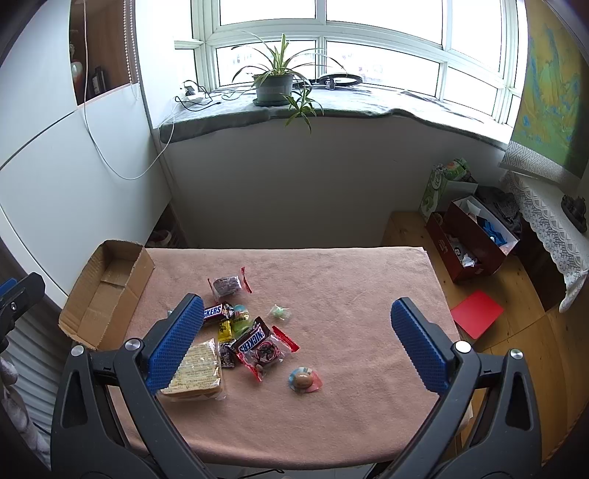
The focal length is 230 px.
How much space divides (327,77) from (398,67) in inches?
23.52

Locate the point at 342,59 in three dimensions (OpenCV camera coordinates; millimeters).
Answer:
(293, -1076, 1087)

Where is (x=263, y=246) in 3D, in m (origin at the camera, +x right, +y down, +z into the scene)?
(-0.155, 0.064, 1.079)

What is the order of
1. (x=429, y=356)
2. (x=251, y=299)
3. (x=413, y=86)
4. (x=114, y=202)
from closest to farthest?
(x=429, y=356), (x=251, y=299), (x=114, y=202), (x=413, y=86)

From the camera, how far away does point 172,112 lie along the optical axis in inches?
29.82

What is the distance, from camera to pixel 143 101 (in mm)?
566

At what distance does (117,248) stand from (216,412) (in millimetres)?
434

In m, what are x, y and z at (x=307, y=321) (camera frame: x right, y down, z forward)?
(0.021, 0.148, 0.364)

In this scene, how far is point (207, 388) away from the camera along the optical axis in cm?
24.4

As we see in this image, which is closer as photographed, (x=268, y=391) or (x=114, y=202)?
(x=268, y=391)

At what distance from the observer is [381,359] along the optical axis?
0.997 ft

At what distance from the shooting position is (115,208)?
1.673 feet

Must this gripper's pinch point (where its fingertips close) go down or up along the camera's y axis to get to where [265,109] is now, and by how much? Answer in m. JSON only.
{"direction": "up", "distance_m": 0.436}

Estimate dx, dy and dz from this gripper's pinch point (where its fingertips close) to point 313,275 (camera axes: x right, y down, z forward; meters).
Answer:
(0.033, 0.044, 0.300)

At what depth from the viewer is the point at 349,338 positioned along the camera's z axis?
13.24 inches

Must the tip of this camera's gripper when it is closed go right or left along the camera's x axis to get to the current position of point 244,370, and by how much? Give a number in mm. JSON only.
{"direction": "left", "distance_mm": 80}

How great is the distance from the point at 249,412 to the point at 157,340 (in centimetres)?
28.1

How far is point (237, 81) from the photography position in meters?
1.177

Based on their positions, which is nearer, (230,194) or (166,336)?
(166,336)

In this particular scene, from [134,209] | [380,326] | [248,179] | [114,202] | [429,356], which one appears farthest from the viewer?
[248,179]

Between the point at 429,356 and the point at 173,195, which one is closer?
the point at 429,356

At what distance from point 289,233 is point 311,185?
0.884 ft

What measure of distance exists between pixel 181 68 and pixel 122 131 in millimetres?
634

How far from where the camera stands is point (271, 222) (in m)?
0.975

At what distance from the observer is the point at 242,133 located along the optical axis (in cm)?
69.6

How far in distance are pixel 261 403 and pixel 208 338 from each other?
144mm

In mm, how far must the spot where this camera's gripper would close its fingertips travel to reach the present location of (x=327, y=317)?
265
